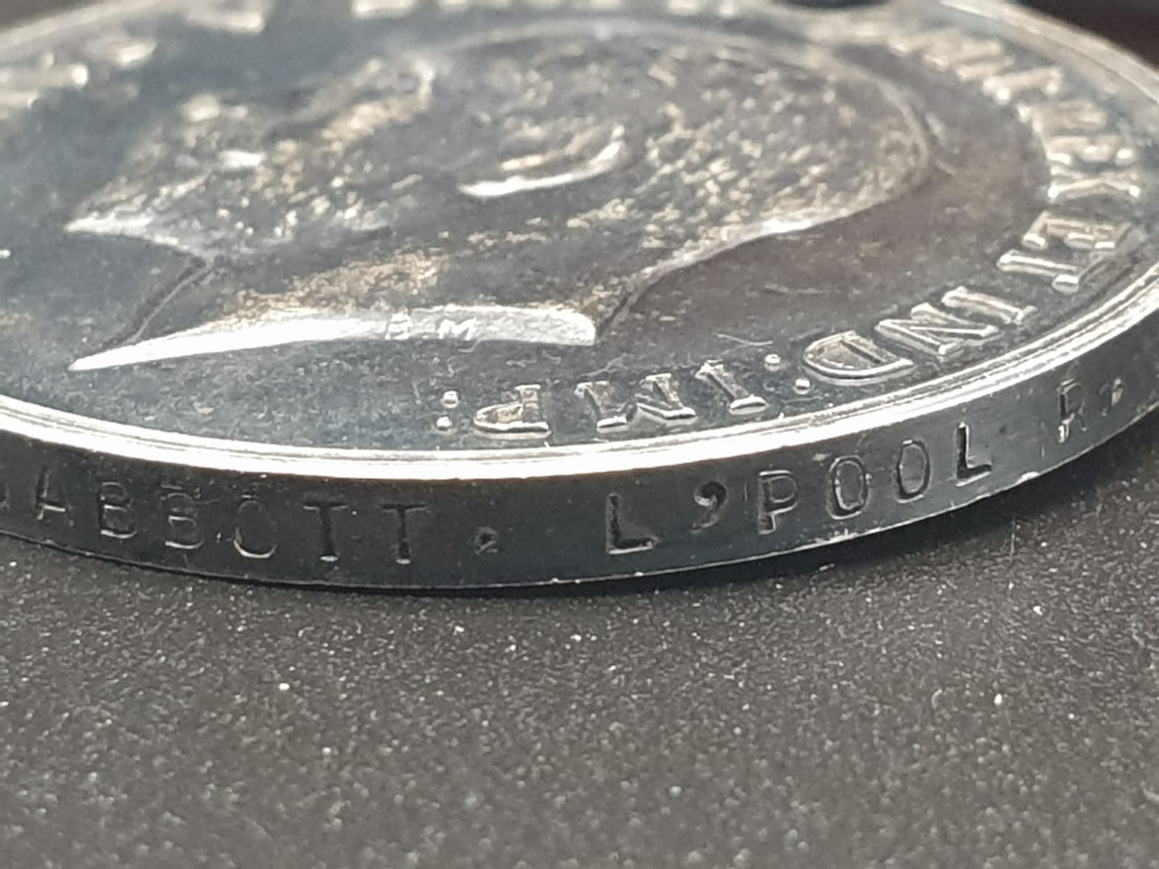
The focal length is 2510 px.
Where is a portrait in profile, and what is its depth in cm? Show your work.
Location: (492, 187)
Edge pixels: (69, 227), (915, 123)
Span in pixels = √((915 − 69)² + (227 − 123)²) = 852 px
True span ≈ 2.1 cm
Distance from the camera = focal length × true span ÷ span in pixels = 2510 × 2.1 ÷ 852 = 6.2 cm
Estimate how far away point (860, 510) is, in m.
0.052
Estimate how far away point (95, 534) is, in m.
0.053
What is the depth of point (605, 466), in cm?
5.1
